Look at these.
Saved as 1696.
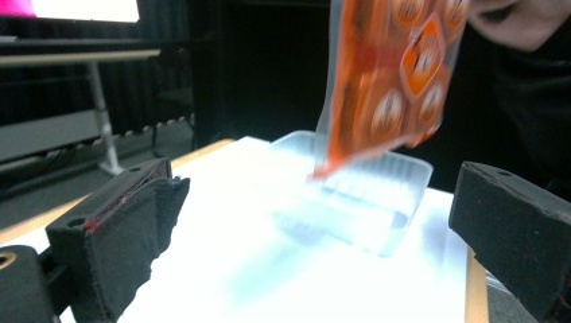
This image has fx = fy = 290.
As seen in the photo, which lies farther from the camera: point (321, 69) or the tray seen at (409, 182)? point (321, 69)
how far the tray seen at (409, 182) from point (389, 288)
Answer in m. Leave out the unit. 0.179
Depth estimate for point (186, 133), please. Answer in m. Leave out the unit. 2.446
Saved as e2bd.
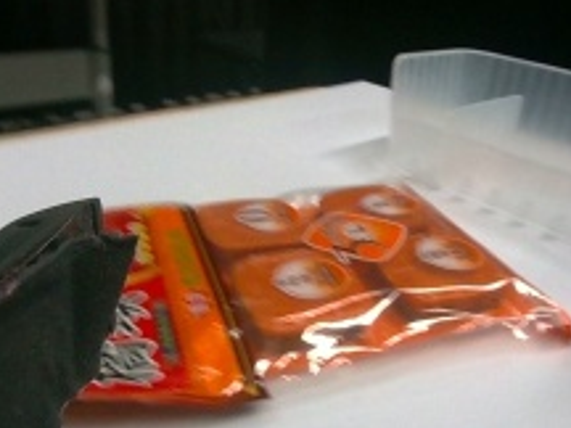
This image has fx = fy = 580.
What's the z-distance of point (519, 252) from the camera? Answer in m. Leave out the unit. 0.370
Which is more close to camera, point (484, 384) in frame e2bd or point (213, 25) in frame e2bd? point (484, 384) in frame e2bd
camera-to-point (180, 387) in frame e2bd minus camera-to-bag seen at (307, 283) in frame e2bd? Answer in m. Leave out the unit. -0.053
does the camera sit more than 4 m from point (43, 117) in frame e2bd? No
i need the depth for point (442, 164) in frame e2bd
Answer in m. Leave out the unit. 0.437
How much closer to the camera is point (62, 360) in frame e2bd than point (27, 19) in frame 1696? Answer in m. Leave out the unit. 1.283
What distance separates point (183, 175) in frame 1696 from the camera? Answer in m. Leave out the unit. 0.547
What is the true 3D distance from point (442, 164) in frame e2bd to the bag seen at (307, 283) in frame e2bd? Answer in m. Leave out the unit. 0.207
